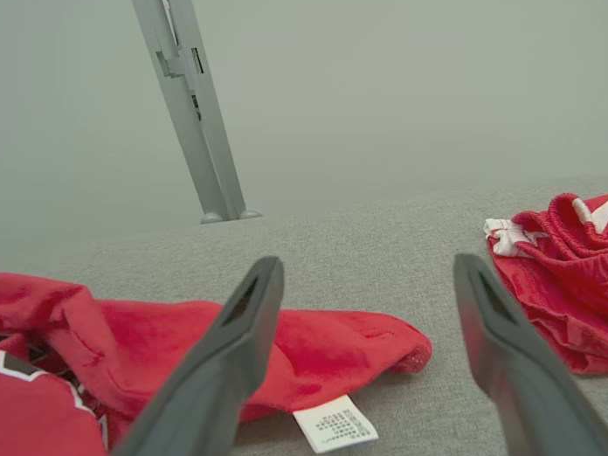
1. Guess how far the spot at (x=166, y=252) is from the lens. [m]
roughly 0.396 m
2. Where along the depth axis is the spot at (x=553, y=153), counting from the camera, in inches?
roughly 27.1 in
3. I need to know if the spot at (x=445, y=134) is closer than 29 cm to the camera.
no
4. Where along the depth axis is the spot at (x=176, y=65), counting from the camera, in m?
roughly 0.660 m
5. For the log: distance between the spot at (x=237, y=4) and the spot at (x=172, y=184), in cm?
roughly 30.4 cm
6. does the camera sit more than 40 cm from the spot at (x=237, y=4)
yes
